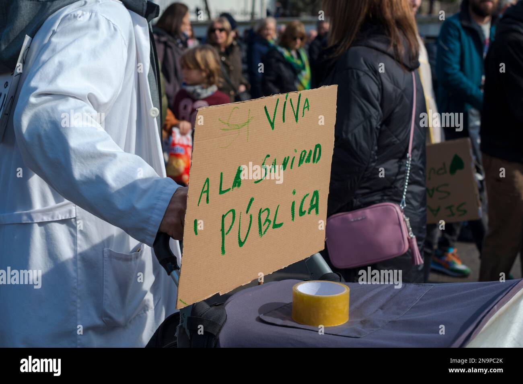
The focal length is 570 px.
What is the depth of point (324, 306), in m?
1.159
